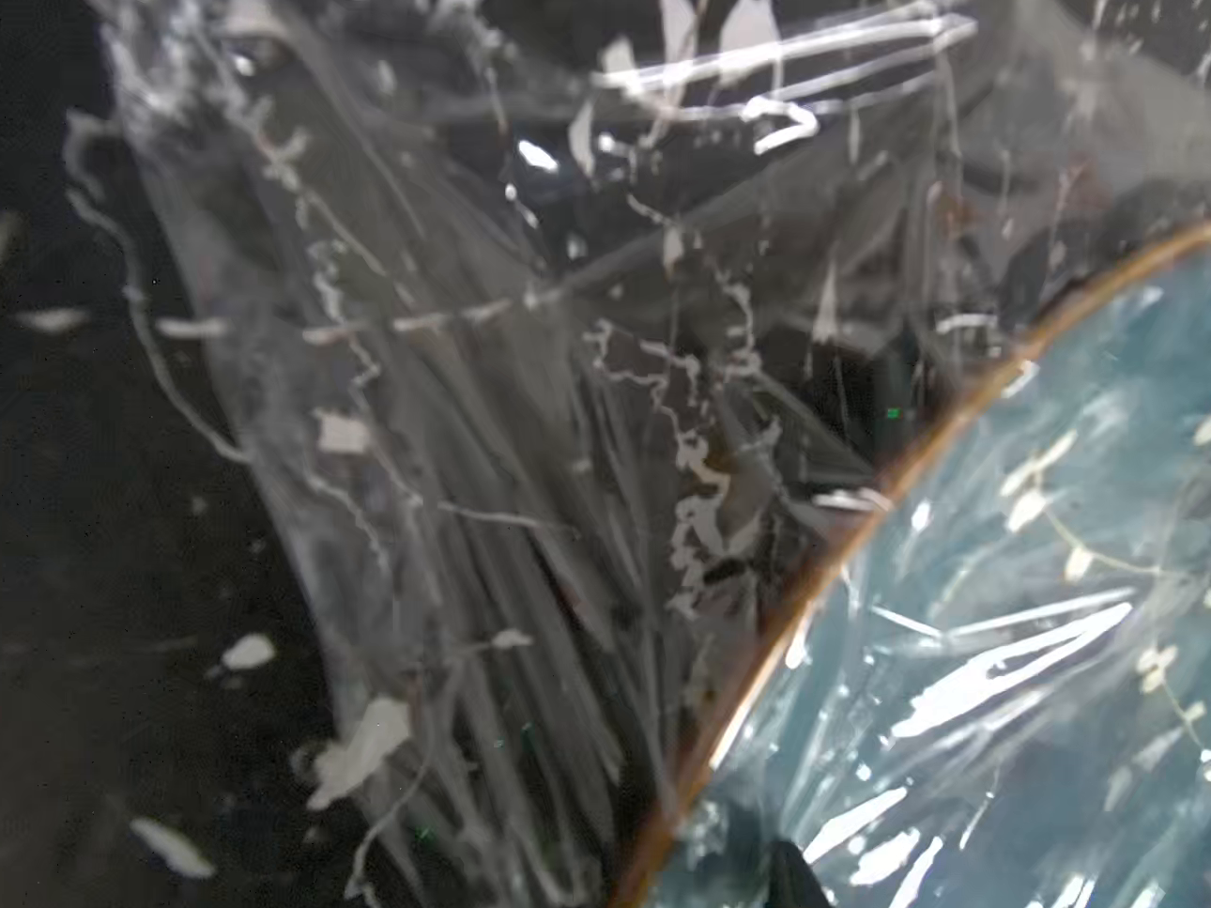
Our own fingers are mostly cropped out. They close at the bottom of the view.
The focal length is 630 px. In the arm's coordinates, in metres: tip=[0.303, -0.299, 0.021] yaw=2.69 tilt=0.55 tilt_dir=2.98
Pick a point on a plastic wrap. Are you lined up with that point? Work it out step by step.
Plastic wrap: at (858, 328)
Spot straight below the gripper: (659, 855)
Gap right in the picture ≈ 0.035 m
Gap up in the picture ≈ 0.074 m
Picture right, in the arm's axes = (cos(yaw), sin(yaw)) = (cos(2.69), sin(2.69)) = (-0.900, 0.436)
Picture up, in the arm's axes = (-sin(yaw), cos(yaw)) = (-0.436, -0.900)
Move = gap right * picture right + gap up * picture up = 0.035 * (-0.900, 0.436) + 0.074 * (-0.436, -0.900) = (-0.064, -0.051) m
New position = tip + move = (0.303, -0.299) + (-0.064, -0.051) = (0.239, -0.350) m
Distance to move = sqrt((-0.064)^2 + (-0.051)^2) = 0.082 m
Lined up (within 0.02 m)? 0.082 >= 0.02, so no
